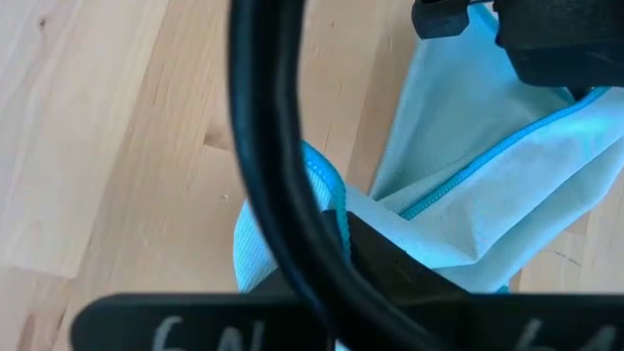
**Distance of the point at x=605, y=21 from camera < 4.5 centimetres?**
No.

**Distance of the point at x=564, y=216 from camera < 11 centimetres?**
No.

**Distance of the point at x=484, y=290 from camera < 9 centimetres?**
No.

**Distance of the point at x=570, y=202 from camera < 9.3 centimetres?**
No.

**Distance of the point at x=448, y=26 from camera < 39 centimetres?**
Yes.

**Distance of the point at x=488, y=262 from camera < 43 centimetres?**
Yes.

